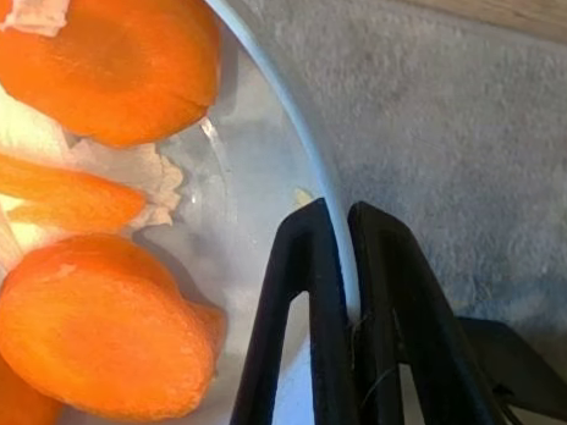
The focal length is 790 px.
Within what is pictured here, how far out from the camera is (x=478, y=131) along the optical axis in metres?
0.727

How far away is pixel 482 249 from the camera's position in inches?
29.91

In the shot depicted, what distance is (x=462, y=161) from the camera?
2.420 feet

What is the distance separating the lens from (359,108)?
74.2 centimetres

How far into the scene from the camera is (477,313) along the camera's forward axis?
77.9cm

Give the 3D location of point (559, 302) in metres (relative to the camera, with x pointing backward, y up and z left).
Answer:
(-0.760, -0.088, -0.269)

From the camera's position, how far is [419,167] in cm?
74.8

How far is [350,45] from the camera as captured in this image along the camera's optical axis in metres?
0.726

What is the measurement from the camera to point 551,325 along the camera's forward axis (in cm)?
76.9

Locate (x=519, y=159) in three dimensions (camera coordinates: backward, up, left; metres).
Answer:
(-0.727, 0.048, -0.219)

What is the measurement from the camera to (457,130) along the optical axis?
2.395 feet
